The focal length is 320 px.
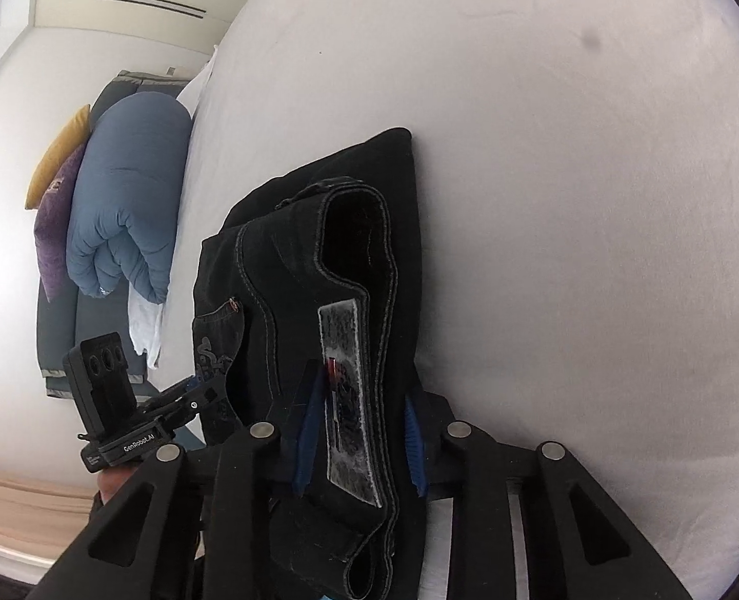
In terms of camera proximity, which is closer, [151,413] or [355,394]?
[355,394]

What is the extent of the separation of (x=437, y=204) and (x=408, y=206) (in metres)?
0.01

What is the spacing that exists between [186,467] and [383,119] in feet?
0.56

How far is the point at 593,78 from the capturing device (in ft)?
0.23

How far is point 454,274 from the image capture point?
113 mm

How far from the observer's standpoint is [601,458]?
0.216 feet

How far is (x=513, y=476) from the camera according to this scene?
66mm

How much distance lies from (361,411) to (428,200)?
8.6cm

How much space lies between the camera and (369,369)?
10.5 cm

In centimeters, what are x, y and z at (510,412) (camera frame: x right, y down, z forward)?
(4.6, 3.7, 9.1)

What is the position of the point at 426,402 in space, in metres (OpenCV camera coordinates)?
(0.018, 0.032, 0.095)

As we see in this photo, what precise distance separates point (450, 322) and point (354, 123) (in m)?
0.13

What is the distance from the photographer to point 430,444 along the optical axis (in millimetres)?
75

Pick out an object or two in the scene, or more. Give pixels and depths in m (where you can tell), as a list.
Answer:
- grey label (345, 368): 0.110 m
- rolled blue duvet (121, 199)

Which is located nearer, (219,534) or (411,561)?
(219,534)

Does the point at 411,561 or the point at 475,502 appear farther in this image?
the point at 411,561

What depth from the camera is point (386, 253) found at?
11.3 centimetres

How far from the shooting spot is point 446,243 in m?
0.12
